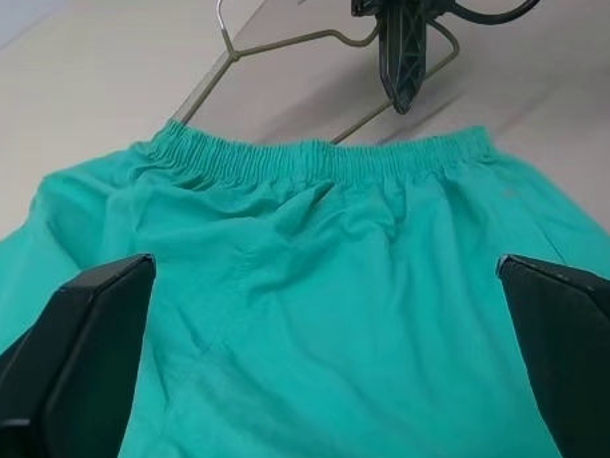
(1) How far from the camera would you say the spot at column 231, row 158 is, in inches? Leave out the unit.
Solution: 15.5
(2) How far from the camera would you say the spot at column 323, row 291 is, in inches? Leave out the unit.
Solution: 12.0
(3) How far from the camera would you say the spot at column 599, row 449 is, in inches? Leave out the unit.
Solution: 3.0
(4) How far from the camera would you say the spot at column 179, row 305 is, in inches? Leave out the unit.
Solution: 12.3
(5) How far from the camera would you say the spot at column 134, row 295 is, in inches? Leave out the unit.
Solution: 3.5
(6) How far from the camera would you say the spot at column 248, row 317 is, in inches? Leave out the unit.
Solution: 11.9
